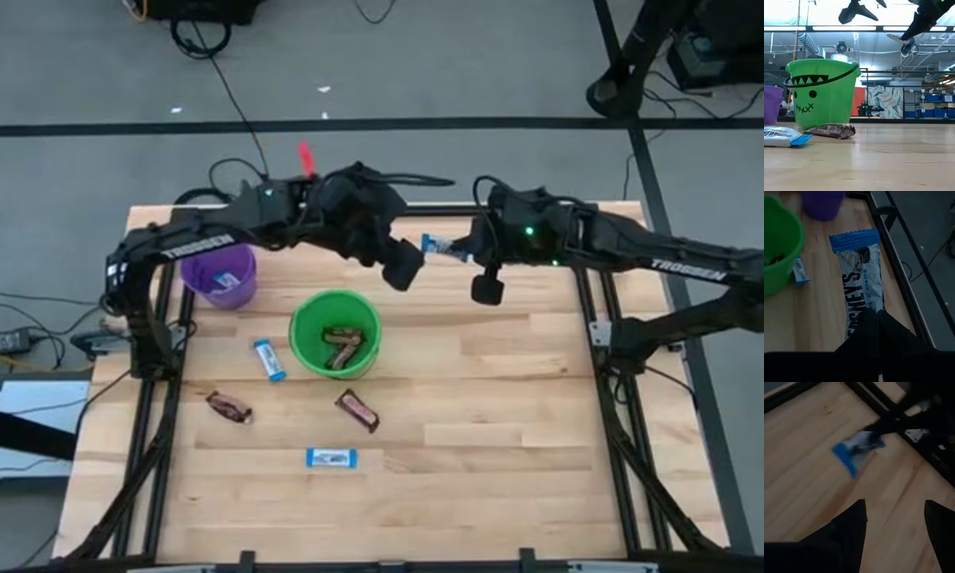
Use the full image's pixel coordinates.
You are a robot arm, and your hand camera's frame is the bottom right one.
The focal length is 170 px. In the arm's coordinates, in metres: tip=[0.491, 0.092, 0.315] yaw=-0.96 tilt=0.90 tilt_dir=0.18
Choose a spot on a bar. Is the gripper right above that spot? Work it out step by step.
Bar: at (856, 449)
Where the gripper would land: (819, 544)
Error right in the picture: about -0.020 m, after correcting for the viewing angle (in raw pixels, the point is right of the landing spot)
Error up in the picture: about 0.059 m
Picture right, in the arm's axes = (cos(yaw), sin(yaw)) = (cos(-0.96), sin(-0.96)) = (0.574, -0.819)
Picture up, in the arm's axes = (-sin(yaw), cos(yaw)) = (0.819, 0.574)
Move = error right * picture right + error up * picture up = -0.020 * (0.574, -0.819) + 0.059 * (0.819, 0.574) = (0.037, 0.050) m
Goal = tip + move = (0.491, 0.092) + (0.037, 0.050) = (0.528, 0.142) m
Length of the move = sqrt(0.037^2 + 0.050^2) = 0.062 m
Lined up (within 0.02 m)? 0.062 >= 0.02, so no
